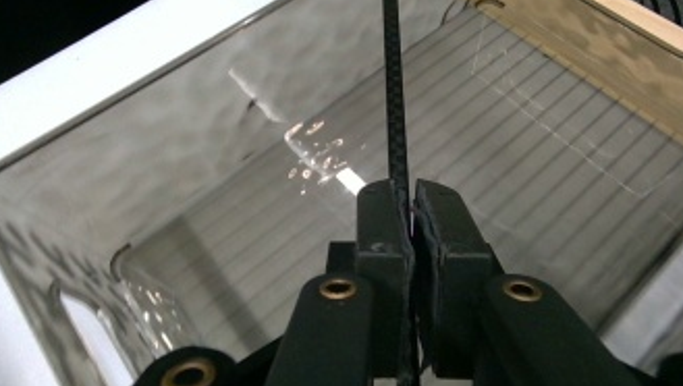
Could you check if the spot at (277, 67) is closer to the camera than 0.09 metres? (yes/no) no
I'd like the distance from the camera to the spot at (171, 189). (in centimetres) 20.6 centimetres
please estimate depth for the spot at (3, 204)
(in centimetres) 14.7 centimetres
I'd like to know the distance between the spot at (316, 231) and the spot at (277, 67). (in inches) 3.0 inches
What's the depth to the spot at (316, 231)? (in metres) 0.209 metres
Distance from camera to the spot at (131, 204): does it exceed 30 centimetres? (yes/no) no
